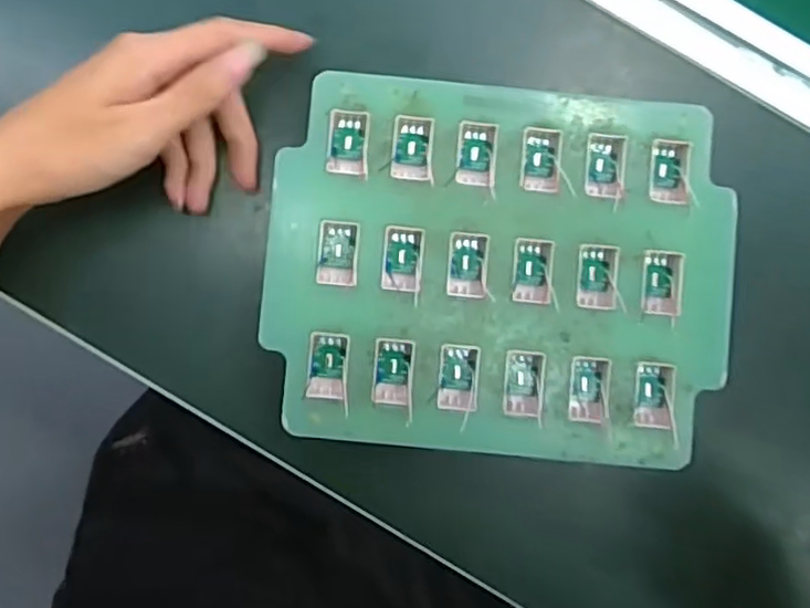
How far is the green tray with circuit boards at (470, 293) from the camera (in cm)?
35.2
